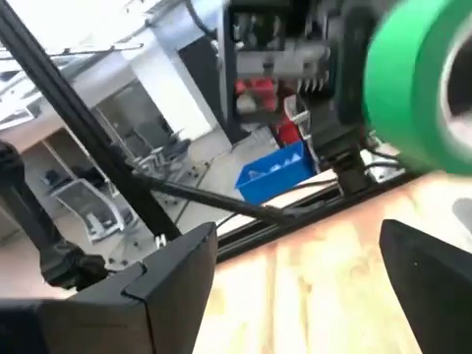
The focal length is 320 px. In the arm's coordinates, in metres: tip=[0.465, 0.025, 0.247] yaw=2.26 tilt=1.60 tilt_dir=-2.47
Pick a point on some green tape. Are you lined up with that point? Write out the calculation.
Green tape: at (415, 37)
Going straight down, the gripper lands: below the picture
Offset right in the picture ≈ 0.054 m
Offset up in the picture ≈ -0.010 m, after correcting for the viewing angle (in raw pixels, the point is above the landing spot)
Picture right, in the arm's axes = (cos(yaw), sin(yaw)) = (cos(2.26), sin(2.26)) = (-0.636, 0.772)
Picture up, in the arm's axes = (-sin(yaw), cos(yaw)) = (-0.772, -0.636)
Move = offset right × picture right + offset up × picture up = 0.054 × (-0.636, 0.772) + (-0.010) × (-0.772, -0.636) = (-0.027, 0.048) m
New position = tip + move = (0.465, 0.025) + (-0.027, 0.048) = (0.438, 0.073) m
Length of the move = √((-0.027)² + 0.048²) = 0.055 m
Lined up (within 0.02 m)? 0.055 ≥ 0.02, so no
